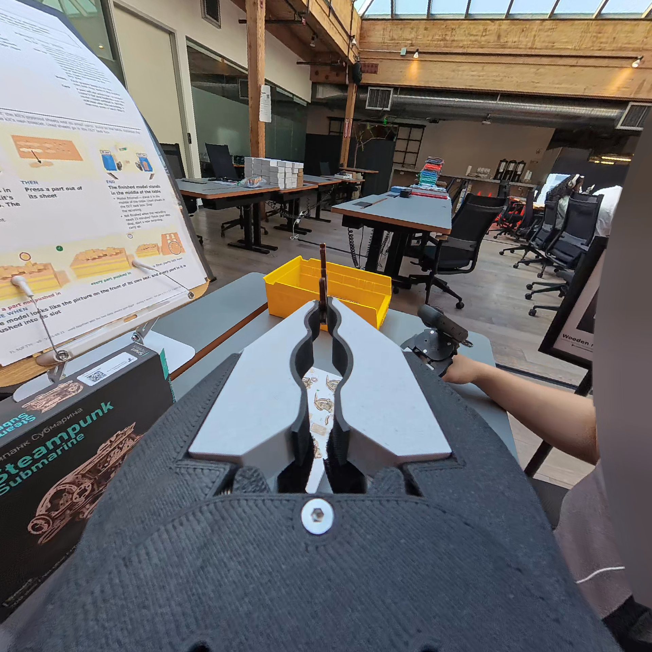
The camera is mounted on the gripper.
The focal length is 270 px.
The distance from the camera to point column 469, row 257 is 247.1 cm.
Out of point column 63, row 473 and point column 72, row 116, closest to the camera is point column 63, row 473.
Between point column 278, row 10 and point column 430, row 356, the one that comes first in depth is point column 430, row 356.
